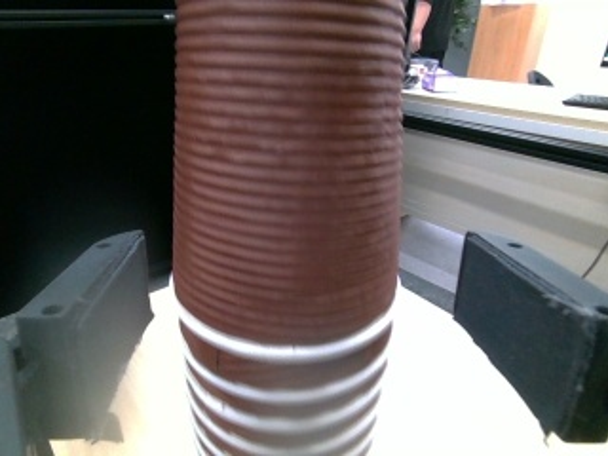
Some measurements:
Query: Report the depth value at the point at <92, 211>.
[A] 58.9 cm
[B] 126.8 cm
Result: B
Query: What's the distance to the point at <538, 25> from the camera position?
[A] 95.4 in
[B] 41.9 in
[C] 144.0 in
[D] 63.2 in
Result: C
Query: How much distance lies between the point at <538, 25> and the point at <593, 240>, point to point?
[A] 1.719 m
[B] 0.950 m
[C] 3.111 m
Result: C
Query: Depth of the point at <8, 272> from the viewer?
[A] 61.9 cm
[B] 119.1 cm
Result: B
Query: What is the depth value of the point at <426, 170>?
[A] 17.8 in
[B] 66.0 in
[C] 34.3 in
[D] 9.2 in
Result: B
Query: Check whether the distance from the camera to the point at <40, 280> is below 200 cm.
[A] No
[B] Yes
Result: B
